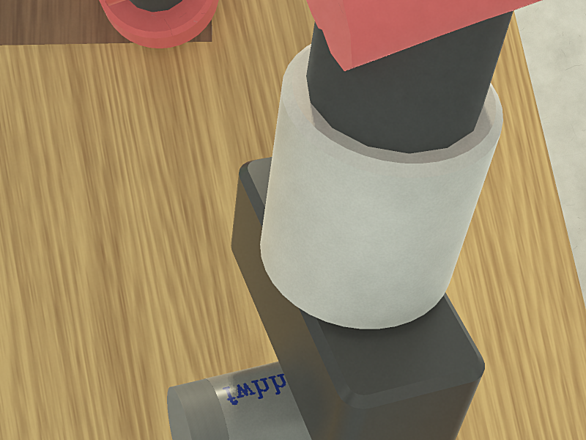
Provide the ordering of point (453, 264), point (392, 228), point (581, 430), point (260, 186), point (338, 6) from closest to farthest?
point (338, 6)
point (392, 228)
point (453, 264)
point (260, 186)
point (581, 430)

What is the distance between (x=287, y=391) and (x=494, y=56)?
0.623 ft

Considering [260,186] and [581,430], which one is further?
[581,430]

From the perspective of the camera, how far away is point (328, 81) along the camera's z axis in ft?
1.055

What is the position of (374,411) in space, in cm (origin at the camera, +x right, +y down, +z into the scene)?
(2.7, 6.4, 36.4)

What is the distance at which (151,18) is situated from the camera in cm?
85.3

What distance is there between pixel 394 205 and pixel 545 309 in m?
0.560

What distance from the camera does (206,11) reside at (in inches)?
33.78

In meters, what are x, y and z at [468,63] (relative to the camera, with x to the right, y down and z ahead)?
(0.049, -0.044, 0.304)

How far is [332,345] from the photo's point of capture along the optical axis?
0.373 m

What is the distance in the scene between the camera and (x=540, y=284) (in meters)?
0.861

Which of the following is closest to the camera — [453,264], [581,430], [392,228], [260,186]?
[392,228]

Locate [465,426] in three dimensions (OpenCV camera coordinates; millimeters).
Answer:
(134, 161, 846)

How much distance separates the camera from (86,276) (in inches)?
33.89

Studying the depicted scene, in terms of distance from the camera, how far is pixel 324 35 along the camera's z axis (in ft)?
1.031

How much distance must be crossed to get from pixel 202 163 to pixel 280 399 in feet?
1.472

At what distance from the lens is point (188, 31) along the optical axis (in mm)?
862

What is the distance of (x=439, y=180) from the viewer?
1.069ft

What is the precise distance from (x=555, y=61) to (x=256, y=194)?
1213 millimetres

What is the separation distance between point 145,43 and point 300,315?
0.531 m

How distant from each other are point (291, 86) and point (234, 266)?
53.0cm

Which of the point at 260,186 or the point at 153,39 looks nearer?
the point at 260,186
